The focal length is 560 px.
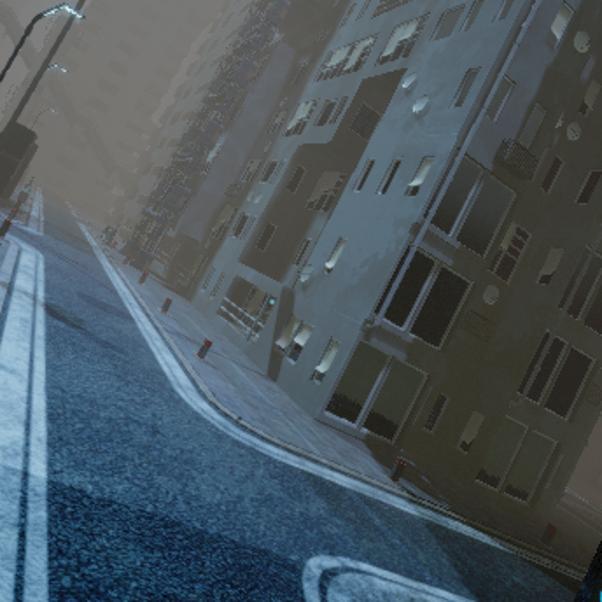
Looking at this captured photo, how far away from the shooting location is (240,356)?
776 inches

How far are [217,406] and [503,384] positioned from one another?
10.9 meters

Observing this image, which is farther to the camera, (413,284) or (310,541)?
(413,284)

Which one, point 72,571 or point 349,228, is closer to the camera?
point 72,571

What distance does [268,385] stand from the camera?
17076mm

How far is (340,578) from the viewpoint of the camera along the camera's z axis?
291 inches

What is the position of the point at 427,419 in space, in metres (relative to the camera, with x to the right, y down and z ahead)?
(4.06, 3.70, 19.82)

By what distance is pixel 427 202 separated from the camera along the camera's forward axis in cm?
1579

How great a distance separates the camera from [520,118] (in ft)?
54.6

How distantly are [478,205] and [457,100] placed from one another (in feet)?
10.6

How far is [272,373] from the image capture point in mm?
18578

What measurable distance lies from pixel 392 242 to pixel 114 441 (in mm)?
10802

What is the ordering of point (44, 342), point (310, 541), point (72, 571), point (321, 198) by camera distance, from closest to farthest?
1. point (72, 571)
2. point (310, 541)
3. point (44, 342)
4. point (321, 198)

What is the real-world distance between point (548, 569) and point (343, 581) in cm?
890

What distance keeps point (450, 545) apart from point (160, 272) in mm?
26338

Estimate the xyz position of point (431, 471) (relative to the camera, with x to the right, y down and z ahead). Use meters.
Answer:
(3.75, 4.87, 18.09)

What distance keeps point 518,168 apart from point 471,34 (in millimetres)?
4714

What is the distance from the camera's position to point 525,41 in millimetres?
16128

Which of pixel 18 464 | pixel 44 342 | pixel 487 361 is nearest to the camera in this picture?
pixel 18 464

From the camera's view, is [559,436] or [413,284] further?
[559,436]

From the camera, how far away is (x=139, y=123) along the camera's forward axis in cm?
7365

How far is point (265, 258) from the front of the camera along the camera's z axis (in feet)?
83.9

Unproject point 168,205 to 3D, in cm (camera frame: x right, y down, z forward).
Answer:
(-721, -527, 2936)
